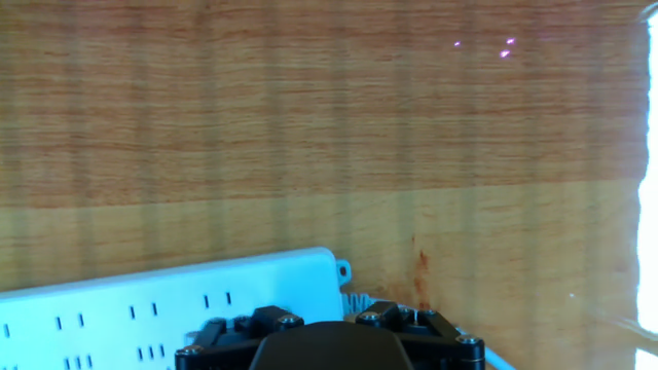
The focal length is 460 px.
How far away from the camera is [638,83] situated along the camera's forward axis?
0.959 ft

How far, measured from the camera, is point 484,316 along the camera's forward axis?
0.303 meters

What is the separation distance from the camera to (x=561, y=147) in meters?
0.294

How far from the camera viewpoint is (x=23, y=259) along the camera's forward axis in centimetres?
28.9

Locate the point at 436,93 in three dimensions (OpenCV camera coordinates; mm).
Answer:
(64, -61, 288)

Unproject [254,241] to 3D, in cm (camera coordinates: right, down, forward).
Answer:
(-5.0, 3.1, 29.3)

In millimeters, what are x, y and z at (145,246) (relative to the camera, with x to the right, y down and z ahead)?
(-117, 34, 291)

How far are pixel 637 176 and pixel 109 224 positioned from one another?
1.099 ft

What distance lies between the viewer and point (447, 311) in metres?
0.302

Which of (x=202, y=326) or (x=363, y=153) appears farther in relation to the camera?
(x=363, y=153)

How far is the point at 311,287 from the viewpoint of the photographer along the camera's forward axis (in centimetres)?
27.2

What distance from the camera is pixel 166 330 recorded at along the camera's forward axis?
0.879 feet

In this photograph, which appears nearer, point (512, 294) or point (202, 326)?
point (202, 326)

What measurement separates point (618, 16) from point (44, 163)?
36.4 cm

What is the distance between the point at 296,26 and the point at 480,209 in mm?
161

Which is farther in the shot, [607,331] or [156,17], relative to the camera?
[607,331]

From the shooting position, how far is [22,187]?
0.285 metres

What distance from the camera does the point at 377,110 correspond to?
28.8 cm

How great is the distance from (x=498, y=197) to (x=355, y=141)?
9.8 centimetres

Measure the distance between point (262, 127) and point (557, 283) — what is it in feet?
0.702

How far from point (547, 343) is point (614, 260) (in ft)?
0.227
